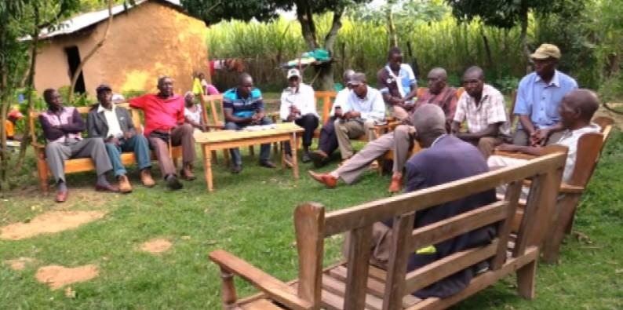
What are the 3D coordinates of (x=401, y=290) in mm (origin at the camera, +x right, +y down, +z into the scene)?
(401, 606, 2516)

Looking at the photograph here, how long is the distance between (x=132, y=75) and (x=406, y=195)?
12238mm

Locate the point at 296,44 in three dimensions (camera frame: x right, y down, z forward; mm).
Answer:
(-447, -3411, 17359)

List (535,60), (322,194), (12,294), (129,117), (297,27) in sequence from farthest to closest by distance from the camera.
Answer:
(297,27) → (129,117) → (322,194) → (535,60) → (12,294)

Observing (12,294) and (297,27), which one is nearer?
(12,294)

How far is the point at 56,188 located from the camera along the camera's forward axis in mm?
6664

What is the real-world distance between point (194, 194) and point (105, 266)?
2163 mm

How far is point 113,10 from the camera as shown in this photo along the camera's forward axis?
13367 millimetres

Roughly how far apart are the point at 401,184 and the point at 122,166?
10.9 feet

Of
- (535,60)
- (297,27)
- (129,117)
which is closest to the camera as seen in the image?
(535,60)

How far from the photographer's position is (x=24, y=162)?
26.2 feet

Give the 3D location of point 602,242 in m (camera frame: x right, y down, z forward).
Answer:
(2.22, 0.67, 4.29)

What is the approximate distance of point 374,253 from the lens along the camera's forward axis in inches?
117

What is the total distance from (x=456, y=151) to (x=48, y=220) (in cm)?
442

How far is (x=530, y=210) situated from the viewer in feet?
10.5

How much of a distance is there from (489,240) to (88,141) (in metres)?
5.20

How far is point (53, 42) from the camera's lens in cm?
1398

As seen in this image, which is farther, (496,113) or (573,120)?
(496,113)

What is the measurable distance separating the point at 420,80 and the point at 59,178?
37.0 ft

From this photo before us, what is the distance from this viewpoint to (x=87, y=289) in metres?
3.89

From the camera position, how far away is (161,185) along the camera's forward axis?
6934 mm

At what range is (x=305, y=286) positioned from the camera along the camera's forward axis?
221cm
